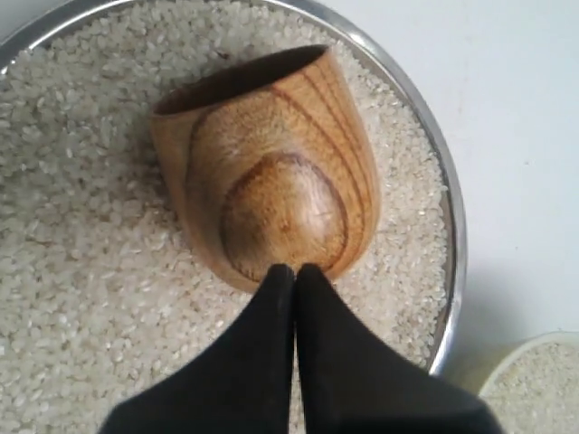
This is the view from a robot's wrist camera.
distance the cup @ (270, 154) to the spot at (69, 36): 10 cm
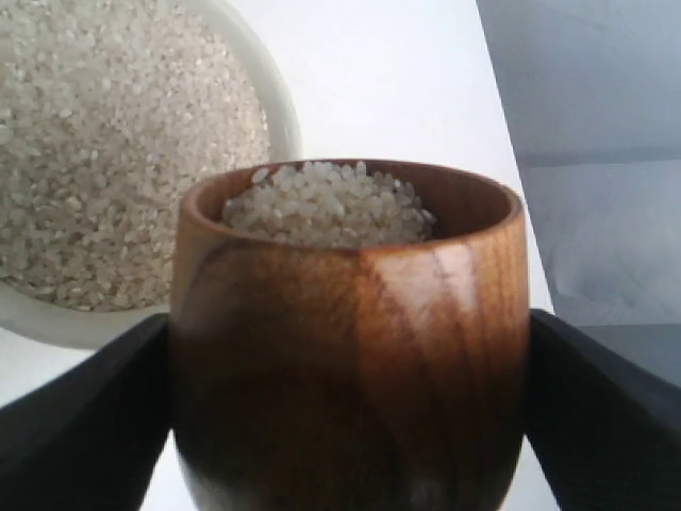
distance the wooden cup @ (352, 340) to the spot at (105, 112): 14 cm
